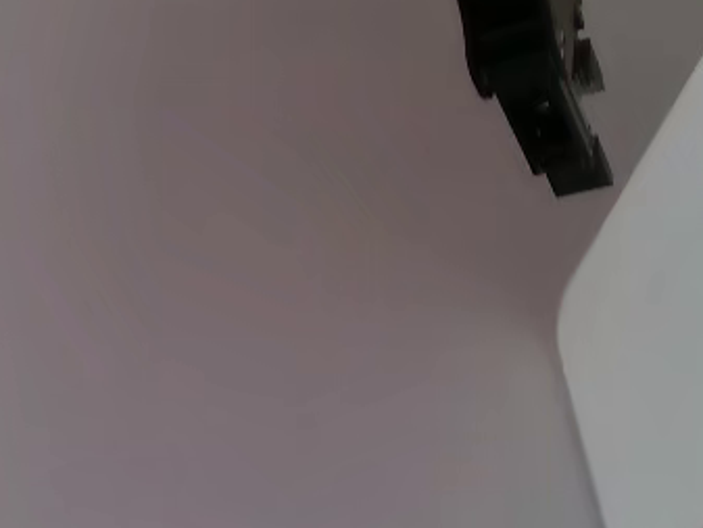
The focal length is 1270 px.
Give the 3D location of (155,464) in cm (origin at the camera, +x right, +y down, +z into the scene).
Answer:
(-9.3, 9.5, 60.2)

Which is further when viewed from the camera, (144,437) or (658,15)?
(658,15)

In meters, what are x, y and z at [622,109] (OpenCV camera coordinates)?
(0.174, -0.100, 0.829)

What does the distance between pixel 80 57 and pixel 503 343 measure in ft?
0.983

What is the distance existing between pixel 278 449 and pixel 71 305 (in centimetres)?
12.9

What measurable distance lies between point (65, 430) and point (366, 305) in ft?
0.591

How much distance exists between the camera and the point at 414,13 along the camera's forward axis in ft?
2.806

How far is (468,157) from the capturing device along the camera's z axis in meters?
0.781

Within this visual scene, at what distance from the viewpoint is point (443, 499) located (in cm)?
63.1

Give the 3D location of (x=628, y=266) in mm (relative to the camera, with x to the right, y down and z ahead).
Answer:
(138, 1, 643)

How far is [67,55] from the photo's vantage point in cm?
74.6

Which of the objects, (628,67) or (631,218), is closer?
(631,218)

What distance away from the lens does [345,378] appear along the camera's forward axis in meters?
0.661

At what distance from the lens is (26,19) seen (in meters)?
0.748

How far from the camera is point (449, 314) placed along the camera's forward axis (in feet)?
2.315

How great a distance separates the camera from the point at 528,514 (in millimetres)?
638

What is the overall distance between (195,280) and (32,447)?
130 mm

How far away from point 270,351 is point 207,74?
19.8 centimetres

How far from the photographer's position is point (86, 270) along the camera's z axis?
2.159 feet

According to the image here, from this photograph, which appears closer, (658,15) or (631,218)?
(631,218)

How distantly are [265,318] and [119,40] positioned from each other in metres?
0.212
